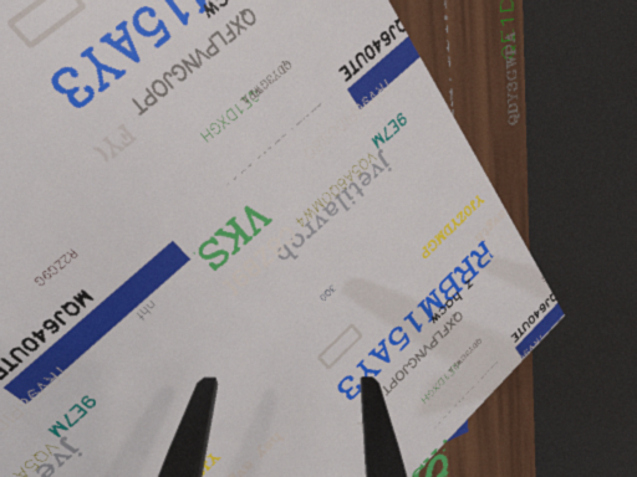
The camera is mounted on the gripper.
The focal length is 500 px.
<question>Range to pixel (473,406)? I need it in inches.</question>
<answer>9.3</answer>
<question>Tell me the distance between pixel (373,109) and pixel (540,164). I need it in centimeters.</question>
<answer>8.9</answer>
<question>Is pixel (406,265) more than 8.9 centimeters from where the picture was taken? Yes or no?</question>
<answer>yes</answer>
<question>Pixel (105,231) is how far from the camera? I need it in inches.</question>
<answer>6.1</answer>
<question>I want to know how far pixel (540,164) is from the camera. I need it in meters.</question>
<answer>0.223</answer>
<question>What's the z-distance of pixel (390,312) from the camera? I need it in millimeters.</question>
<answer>205</answer>
